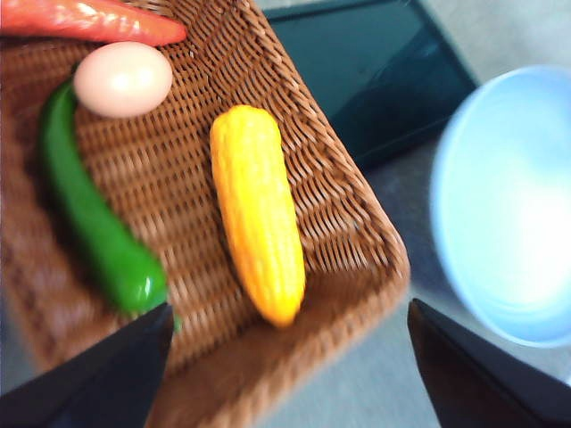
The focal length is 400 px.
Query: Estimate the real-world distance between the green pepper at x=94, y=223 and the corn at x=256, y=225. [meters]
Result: Best guess: 0.086 m.
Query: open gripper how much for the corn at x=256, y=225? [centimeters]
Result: Best guess: 4.4 cm.
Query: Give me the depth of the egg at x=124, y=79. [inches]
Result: Depth: 9.8 in.
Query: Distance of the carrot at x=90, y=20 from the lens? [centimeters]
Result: Close to 25.2 cm.
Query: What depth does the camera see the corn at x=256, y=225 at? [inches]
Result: 9.3 in or so.
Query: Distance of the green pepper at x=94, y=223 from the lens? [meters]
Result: Roughly 0.213 m.
